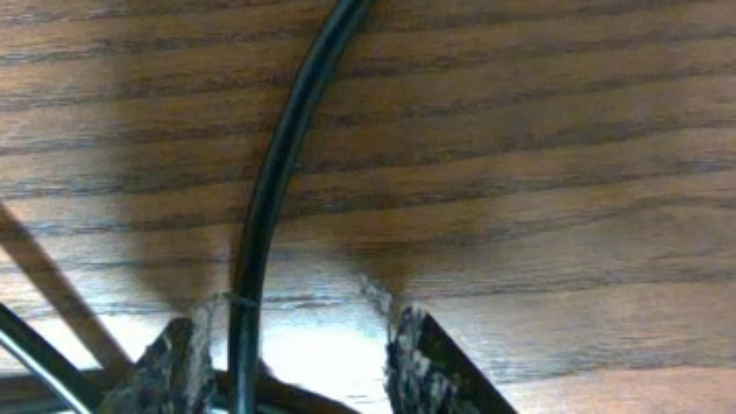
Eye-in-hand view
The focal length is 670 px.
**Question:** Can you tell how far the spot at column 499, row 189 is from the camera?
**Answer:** 10.9 centimetres

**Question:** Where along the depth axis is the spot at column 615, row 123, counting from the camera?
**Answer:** 10.8 centimetres

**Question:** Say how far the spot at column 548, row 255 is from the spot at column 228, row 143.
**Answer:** 5.4 centimetres

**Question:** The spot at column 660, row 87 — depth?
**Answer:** 10.7 centimetres

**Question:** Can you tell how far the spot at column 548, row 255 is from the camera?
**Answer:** 11.3 centimetres

